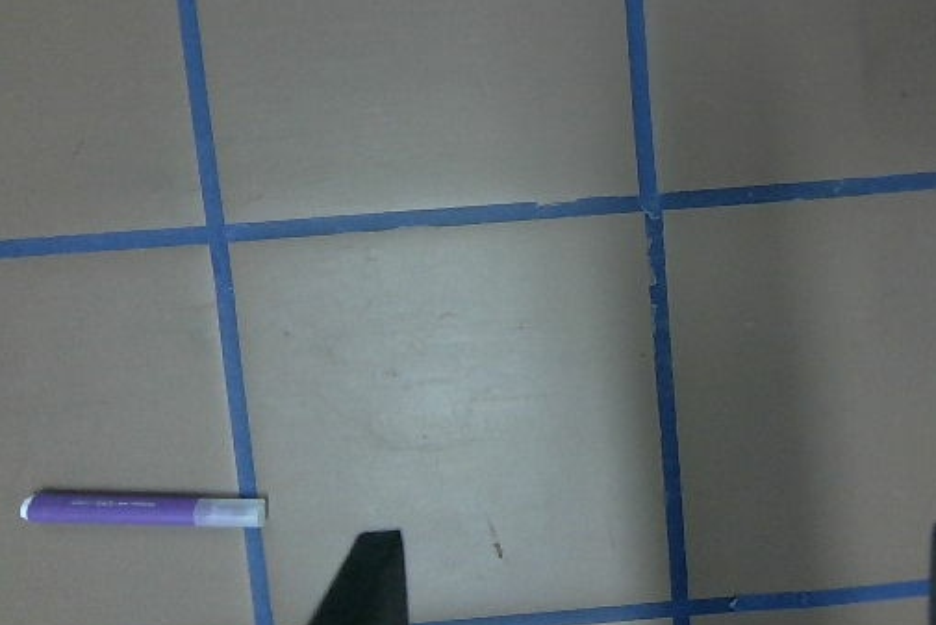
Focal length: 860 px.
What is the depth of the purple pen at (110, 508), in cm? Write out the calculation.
True span: about 13.8 cm
Edges: (21, 506), (265, 513)
Span in the image = sqrt((265 - 21)^2 + (513 - 506)^2) = 244 px
Distance = focal length * true span / span in the image = 860 * 13.8 / 244 = 48.6 cm
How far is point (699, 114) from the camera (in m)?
0.475
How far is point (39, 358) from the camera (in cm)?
48.2
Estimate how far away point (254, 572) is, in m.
0.496
